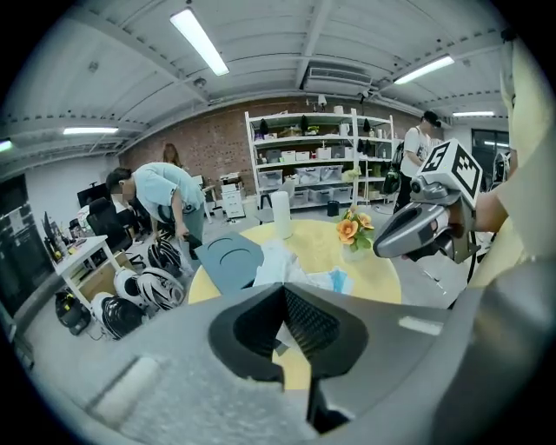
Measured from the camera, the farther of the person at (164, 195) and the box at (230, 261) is the person.
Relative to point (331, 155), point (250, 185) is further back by 61 centimeters.
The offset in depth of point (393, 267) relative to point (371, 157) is -216 centimeters.
